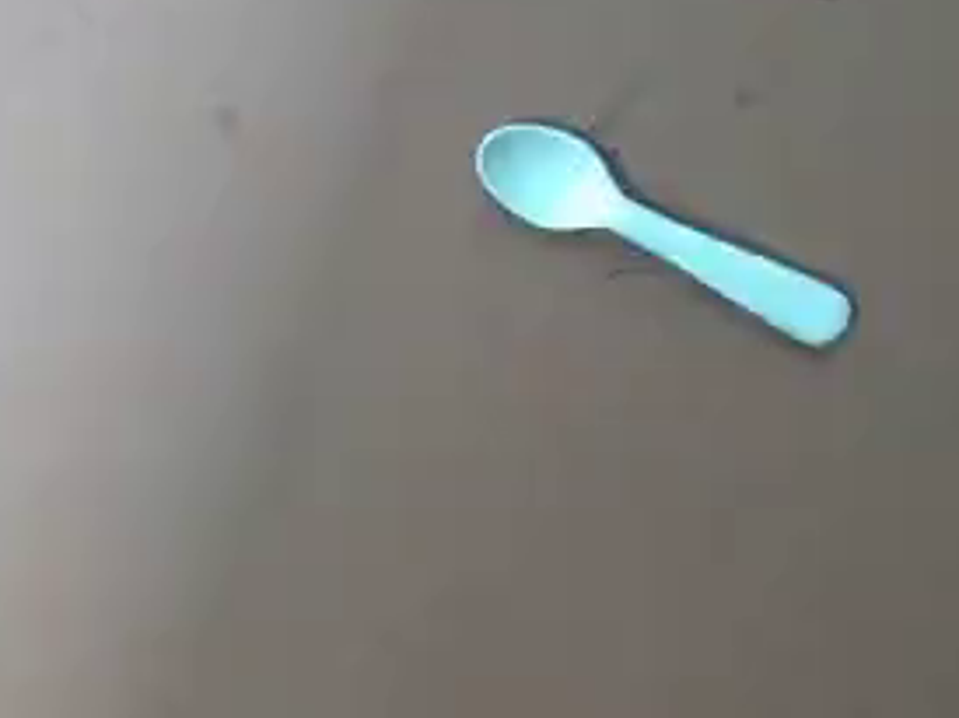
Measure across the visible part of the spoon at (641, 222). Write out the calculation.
Real size ≈ 15.8 cm
Edges: (479, 141), (848, 326)
Apparent size = √((848 - 479)² + (326 - 141)²) = 413 px
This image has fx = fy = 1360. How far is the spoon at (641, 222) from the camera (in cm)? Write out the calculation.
Distance = focal length × real size / apparent size = 1360 × 15.8 / 413 = 52.0 cm
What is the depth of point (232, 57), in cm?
47.2
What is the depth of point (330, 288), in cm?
50.5
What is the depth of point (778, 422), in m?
0.526
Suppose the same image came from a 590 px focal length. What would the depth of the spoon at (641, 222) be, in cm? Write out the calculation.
Distance = focal length × real size / apparent size = 590 × 15.8 / 413 = 22.6 cm
